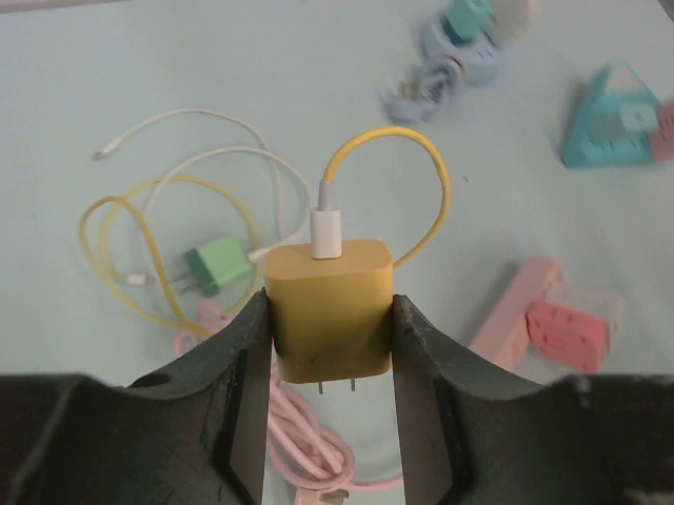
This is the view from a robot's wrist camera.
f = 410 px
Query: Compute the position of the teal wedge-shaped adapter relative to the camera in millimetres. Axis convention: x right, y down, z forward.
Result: (282, -130, 428)
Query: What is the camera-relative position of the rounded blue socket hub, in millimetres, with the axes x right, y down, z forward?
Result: (136, -218, 452)
